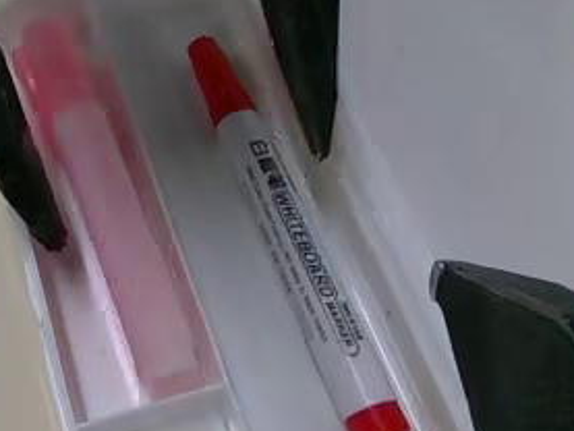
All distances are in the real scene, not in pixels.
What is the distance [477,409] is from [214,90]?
0.162 metres

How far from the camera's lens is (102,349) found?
0.210 meters

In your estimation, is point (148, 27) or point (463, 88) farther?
point (148, 27)

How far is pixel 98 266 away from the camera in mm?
221

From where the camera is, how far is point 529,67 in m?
0.196

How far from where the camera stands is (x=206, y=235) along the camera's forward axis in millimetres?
229

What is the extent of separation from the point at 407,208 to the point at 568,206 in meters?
0.045

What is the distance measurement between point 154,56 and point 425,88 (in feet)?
0.285

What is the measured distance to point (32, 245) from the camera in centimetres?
21.9

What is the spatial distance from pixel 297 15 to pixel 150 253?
75mm

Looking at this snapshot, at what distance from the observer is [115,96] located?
247mm

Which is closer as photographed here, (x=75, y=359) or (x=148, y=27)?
(x=75, y=359)

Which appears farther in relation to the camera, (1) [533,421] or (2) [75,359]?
(2) [75,359]

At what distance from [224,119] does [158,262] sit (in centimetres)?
4.7

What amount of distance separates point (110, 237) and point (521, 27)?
115 millimetres

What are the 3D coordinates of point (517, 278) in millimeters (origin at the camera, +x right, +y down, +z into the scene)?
(26, 7, 101)

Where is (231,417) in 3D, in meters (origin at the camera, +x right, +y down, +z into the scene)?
(-0.014, 0.051, 0.207)

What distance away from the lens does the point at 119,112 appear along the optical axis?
9.64 inches

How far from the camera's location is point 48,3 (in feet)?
0.852

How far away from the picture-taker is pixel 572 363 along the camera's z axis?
0.261ft

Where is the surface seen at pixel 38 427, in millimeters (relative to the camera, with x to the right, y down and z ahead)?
(-62, 54, 198)

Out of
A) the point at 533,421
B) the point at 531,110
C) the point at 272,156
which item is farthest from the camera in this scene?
the point at 272,156

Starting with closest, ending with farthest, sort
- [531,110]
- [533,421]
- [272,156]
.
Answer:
[533,421]
[531,110]
[272,156]
